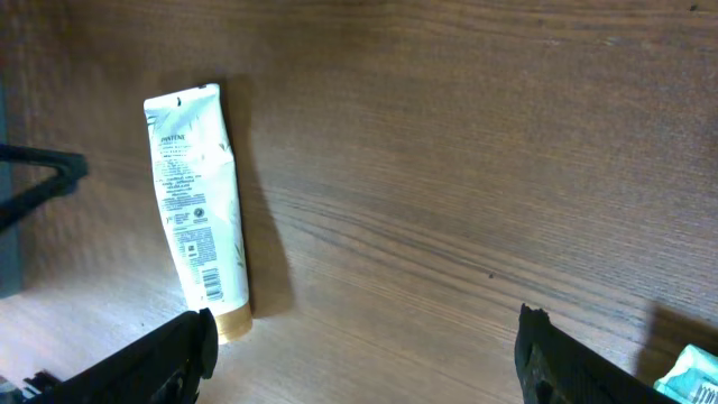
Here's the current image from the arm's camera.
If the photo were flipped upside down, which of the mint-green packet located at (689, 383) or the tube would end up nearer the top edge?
the mint-green packet

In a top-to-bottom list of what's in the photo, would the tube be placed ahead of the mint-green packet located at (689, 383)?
yes

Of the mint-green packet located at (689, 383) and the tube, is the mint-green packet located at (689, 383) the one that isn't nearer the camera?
no

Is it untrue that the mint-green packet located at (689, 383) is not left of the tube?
no

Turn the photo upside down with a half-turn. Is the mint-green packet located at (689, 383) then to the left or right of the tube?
left

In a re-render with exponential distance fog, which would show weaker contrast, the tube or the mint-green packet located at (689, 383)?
the tube

